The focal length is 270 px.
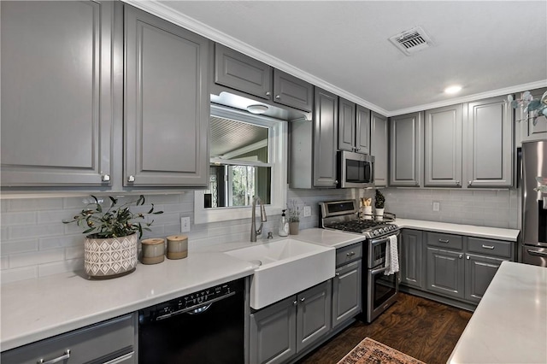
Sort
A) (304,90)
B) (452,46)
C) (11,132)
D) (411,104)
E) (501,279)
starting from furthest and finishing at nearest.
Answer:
(411,104), (304,90), (452,46), (501,279), (11,132)

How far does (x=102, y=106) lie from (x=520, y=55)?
118 inches

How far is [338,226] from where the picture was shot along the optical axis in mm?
3096

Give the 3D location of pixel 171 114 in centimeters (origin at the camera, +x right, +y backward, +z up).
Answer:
(-61, -162, 41)

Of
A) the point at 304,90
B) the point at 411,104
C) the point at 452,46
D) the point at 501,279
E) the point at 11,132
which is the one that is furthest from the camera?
the point at 411,104

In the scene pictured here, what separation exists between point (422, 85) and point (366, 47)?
1.14 metres

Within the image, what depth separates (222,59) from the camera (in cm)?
189

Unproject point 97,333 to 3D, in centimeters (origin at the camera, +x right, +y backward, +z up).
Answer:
(-70, -107, -60)

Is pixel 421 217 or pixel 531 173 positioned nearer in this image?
pixel 531 173

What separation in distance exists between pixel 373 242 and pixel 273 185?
115cm

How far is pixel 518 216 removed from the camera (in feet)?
10.2

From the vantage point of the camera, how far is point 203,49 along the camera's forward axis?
1.78m

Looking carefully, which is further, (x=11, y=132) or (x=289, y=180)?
(x=289, y=180)

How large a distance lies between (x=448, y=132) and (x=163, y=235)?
3443mm

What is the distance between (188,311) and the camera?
1355 millimetres

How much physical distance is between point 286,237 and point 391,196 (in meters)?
2.43

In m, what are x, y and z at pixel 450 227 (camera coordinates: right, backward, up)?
(2.12, -3.23, -0.55)

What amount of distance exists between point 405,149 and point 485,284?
1.82 m

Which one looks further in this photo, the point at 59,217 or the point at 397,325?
the point at 397,325

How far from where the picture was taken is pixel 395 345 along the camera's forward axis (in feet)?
7.79

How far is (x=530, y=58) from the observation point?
2197 millimetres

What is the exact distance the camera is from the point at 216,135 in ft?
7.71

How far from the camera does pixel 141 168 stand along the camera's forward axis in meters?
1.50
